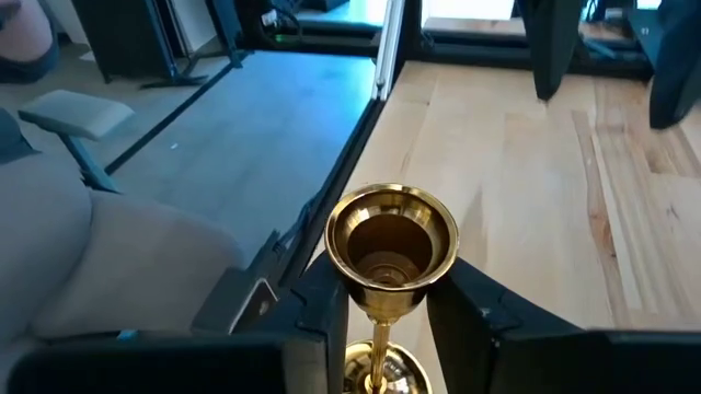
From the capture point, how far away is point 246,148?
1.770 metres

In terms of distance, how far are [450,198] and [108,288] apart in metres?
0.526

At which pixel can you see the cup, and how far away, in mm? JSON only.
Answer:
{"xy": [391, 236], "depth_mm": 102}

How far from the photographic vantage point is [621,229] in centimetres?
28.5

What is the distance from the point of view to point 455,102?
0.431 metres

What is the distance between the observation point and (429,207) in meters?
0.094

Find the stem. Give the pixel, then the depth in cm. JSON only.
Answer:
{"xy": [381, 317], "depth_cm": 9.5}

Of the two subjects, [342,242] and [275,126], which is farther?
[275,126]

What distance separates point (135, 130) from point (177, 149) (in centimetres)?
35.6

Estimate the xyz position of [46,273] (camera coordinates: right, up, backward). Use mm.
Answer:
(-419, -103, -470)

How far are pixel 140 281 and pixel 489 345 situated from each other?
613mm

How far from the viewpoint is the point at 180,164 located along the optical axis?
1.709m

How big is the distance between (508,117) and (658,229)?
0.181 meters

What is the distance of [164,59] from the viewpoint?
2183 mm

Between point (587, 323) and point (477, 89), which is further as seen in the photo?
point (477, 89)

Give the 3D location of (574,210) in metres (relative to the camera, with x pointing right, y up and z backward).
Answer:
(0.186, -0.012, -0.302)

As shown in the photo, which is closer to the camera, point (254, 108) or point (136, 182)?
point (136, 182)

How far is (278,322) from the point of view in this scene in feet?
0.199

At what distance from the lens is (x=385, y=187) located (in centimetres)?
9.7
